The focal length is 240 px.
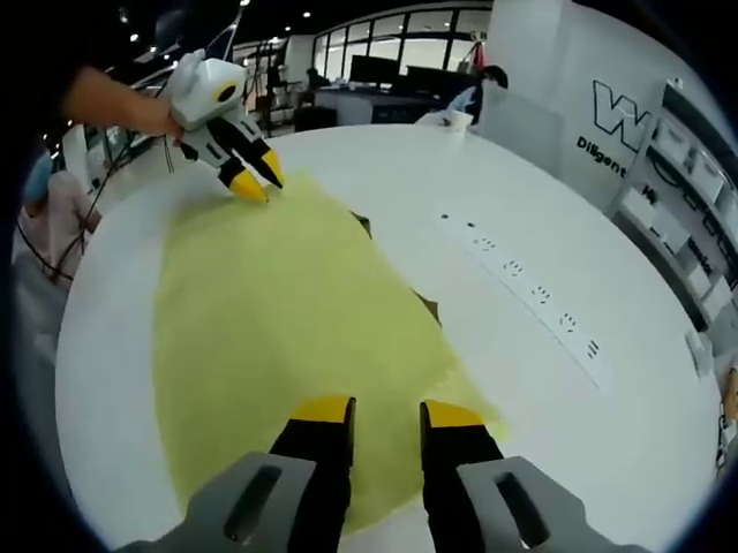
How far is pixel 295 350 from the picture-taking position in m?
0.147

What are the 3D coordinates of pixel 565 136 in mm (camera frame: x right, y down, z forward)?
(850, -702, 722)

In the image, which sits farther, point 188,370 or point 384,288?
point 384,288

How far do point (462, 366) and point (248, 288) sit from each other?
0.561ft

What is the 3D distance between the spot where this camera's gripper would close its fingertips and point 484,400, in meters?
0.060

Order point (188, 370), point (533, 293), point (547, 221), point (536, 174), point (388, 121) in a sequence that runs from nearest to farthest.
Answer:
point (188, 370)
point (533, 293)
point (547, 221)
point (536, 174)
point (388, 121)

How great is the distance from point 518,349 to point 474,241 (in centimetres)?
13.2

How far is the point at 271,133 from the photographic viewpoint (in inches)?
108.91

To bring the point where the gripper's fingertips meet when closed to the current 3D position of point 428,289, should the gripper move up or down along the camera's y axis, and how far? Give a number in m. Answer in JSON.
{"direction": "up", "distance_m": 0.054}

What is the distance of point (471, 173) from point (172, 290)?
1.584 ft

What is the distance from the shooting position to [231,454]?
0.093 m

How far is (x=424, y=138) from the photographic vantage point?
54.1 cm

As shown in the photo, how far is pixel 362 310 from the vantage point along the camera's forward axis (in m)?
0.174

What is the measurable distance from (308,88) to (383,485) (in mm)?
5009

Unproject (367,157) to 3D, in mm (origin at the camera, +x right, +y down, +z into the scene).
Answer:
(-26, -231, 388)

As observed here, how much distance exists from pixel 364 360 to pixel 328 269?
85 mm

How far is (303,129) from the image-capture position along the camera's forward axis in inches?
84.96

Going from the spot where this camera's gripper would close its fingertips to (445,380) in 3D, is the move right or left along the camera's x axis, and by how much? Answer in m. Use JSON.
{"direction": "right", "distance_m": 0.029}

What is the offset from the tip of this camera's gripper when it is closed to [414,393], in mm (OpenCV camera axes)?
(8, 8, 8)

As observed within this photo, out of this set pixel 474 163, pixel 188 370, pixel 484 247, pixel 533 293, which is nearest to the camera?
pixel 188 370

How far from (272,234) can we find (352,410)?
0.605ft

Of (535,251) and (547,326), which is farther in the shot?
(535,251)

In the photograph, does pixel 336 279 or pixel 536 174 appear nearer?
pixel 336 279

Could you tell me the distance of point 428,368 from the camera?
0.148 meters

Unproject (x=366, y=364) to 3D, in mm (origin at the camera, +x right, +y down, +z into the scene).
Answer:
(-10, 48, 146)

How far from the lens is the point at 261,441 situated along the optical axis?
104 millimetres

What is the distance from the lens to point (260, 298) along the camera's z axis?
0.556 feet
